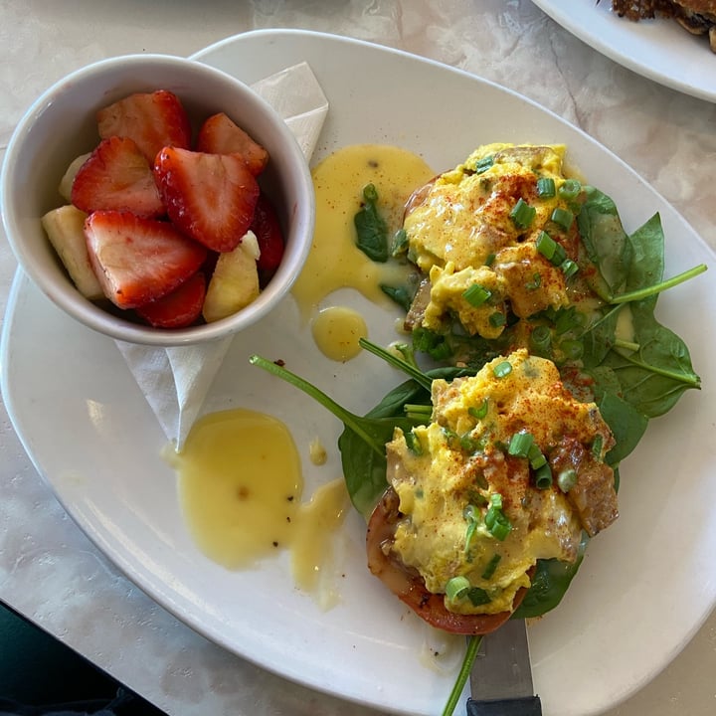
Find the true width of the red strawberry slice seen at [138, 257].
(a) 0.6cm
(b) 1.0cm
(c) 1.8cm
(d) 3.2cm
d

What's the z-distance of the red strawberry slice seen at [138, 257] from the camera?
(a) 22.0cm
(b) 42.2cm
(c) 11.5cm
b

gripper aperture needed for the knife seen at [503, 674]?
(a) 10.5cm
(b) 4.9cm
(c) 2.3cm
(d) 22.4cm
c

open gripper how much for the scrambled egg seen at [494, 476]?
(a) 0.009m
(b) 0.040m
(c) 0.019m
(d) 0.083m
d

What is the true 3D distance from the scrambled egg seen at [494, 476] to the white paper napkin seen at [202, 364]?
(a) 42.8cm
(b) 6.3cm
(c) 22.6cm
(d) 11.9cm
d

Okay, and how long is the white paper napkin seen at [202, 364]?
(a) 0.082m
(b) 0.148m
b

